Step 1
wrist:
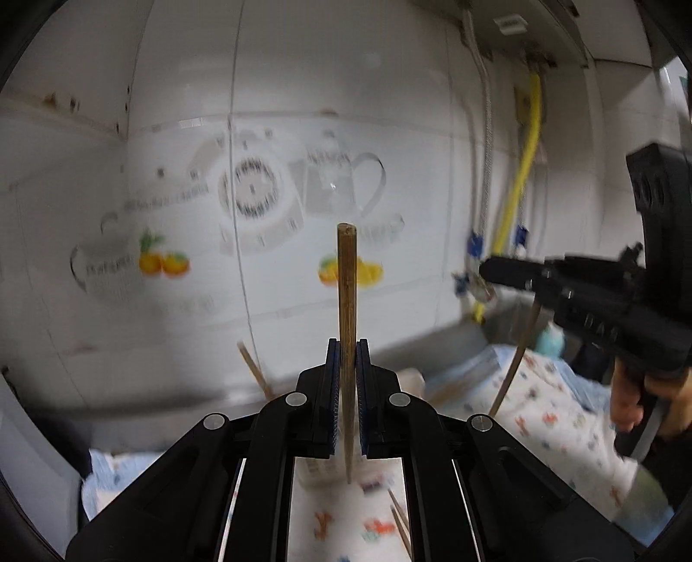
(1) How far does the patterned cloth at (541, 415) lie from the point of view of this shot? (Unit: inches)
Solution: 15 inches
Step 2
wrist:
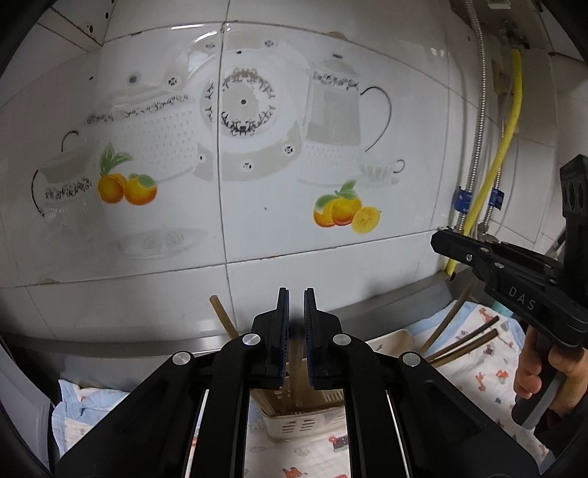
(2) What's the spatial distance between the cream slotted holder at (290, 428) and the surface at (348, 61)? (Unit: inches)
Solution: 16 inches
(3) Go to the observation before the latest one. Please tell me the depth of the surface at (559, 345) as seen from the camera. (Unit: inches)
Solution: 18 inches
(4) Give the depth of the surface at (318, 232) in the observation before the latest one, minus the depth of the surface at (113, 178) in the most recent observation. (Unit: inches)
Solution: 7 inches
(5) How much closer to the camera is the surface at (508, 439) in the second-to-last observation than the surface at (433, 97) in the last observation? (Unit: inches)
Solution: 7 inches
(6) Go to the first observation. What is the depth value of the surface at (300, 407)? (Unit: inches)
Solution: 3 inches
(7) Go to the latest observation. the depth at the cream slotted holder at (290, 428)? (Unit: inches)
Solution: 7 inches
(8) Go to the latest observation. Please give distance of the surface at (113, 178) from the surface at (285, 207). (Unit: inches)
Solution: 7 inches
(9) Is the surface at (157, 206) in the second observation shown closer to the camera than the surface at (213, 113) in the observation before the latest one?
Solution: yep
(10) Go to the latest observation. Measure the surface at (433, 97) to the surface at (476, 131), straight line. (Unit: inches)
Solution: 4 inches
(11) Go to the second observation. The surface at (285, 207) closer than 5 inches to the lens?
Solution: nope
